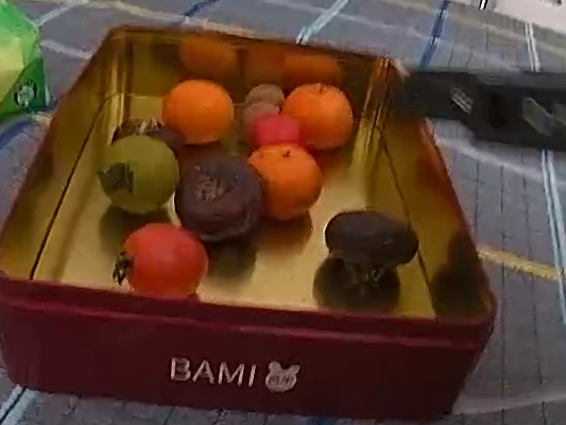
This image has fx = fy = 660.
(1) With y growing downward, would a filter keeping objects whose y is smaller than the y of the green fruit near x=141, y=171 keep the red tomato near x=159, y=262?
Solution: no
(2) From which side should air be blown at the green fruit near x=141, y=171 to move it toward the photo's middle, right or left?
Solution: left
